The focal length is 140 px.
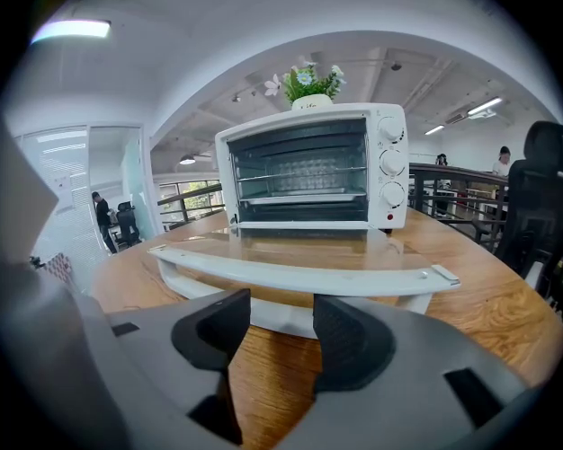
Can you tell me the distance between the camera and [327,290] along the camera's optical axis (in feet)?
0.284

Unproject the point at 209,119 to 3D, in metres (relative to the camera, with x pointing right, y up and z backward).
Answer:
(-2.192, 3.174, -3.145)

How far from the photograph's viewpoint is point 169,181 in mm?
3867

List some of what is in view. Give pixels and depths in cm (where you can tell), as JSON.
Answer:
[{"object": "white toaster oven", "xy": [311, 171], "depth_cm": 46.8}, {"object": "white handle bar", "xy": [302, 274]}]

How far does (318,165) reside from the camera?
45.2 centimetres

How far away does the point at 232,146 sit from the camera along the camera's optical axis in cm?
30.1

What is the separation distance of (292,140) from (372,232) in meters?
0.288

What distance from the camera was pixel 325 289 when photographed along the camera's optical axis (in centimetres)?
8.7

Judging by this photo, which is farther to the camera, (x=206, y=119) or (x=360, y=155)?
(x=206, y=119)

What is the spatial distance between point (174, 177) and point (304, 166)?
17.989 feet

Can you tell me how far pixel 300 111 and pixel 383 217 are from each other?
0.271 m

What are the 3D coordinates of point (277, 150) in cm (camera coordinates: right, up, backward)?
(-1.2, 21.4, -35.7)

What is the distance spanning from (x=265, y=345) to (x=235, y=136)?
373 millimetres

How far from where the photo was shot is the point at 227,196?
0.332 meters

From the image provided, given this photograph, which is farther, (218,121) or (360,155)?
(218,121)

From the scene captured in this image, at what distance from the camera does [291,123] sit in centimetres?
23.2

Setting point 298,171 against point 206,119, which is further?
point 206,119

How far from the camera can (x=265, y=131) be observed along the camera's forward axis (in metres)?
0.257
